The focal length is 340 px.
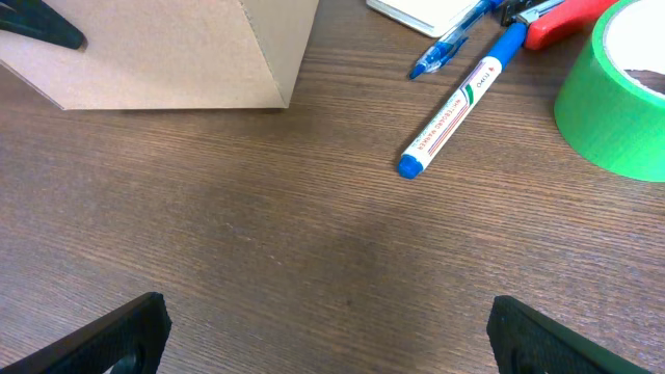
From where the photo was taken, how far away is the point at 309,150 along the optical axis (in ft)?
0.756

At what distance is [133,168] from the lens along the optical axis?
25.4 centimetres

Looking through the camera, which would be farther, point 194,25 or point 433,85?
point 433,85

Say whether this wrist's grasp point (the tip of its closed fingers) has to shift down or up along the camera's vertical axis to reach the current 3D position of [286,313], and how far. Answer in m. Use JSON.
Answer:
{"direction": "down", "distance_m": 0.034}

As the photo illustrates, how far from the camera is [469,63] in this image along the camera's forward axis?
240 mm

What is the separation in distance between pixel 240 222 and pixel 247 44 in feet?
0.348

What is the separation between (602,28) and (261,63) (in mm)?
181

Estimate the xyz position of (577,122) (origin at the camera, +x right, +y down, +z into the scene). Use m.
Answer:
(0.138, -0.035, 0.185)

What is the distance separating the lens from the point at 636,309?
0.496 feet

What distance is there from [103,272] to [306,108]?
0.573 ft

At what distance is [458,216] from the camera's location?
7.39 inches

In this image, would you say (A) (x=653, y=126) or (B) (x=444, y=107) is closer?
(A) (x=653, y=126)

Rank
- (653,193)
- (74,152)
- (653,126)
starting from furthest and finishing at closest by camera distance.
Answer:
(74,152), (653,193), (653,126)

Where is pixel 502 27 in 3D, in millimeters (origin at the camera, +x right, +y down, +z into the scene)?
(129, -119, 250)

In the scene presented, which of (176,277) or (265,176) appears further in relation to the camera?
(265,176)

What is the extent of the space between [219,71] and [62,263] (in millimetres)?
167

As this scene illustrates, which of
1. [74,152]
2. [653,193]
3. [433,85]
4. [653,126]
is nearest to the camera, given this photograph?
[653,126]

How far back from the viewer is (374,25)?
27.9 cm

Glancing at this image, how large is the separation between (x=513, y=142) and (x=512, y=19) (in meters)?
0.101

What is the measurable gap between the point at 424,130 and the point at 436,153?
0.055 feet

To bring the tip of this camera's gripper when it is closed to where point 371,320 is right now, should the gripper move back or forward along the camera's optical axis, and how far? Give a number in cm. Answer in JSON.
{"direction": "forward", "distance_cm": 7.6}

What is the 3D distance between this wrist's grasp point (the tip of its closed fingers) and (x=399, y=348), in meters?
0.087

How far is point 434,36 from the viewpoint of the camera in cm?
25.5

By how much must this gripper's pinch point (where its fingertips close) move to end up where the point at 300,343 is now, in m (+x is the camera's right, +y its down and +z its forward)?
(-0.014, 0.046, 0.077)

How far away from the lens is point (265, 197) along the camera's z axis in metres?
0.219

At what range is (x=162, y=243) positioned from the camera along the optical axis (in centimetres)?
21.7

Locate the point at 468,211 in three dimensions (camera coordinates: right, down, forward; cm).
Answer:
(7.7, 1.4, 18.8)
